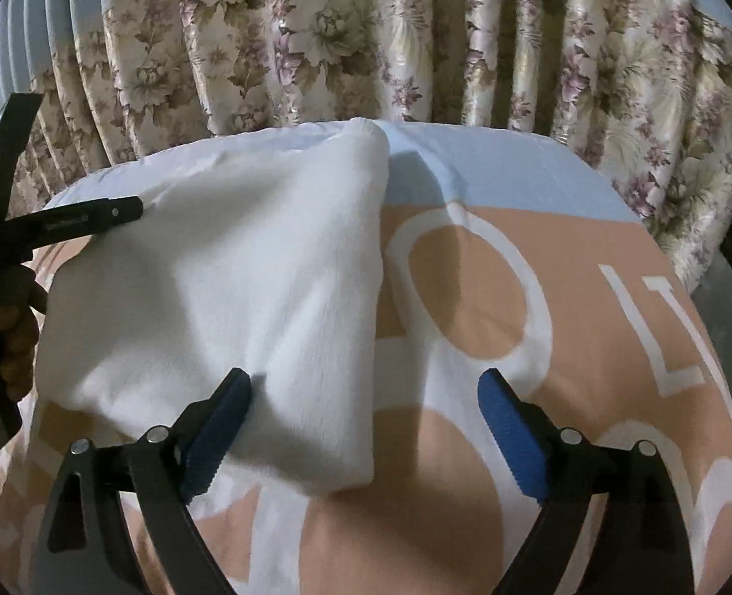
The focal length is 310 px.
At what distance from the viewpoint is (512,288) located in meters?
0.170

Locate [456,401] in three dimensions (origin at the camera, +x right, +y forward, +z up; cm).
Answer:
(3.9, 12.4, -4.5)

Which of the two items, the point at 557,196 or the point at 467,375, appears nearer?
the point at 467,375

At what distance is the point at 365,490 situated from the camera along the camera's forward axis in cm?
10.4

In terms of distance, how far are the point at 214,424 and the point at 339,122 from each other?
1.387 ft

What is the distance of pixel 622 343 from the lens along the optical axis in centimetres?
13.6

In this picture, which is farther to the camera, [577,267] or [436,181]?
[436,181]

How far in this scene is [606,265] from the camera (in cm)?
18.0

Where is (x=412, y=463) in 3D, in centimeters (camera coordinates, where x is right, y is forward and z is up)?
(1.8, 10.9, -6.6)

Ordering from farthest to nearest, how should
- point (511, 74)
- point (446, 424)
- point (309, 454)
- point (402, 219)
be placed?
point (511, 74), point (402, 219), point (446, 424), point (309, 454)

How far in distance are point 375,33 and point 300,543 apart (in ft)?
2.226

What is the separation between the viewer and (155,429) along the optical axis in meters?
0.065

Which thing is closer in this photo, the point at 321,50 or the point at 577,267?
the point at 577,267

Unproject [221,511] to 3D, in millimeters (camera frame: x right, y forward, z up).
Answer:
(-60, 97, -91)

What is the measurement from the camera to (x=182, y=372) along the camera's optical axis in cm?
11.3

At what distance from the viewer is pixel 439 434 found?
115mm

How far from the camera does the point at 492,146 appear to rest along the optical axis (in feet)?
1.033

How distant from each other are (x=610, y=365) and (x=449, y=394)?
9.9 cm

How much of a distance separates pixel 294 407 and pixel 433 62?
581 mm

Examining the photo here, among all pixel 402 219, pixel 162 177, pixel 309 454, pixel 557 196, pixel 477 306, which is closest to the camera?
pixel 309 454

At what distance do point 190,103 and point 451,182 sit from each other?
0.710 meters

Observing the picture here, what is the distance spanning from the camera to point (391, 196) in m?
0.245

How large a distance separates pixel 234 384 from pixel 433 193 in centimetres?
21.5
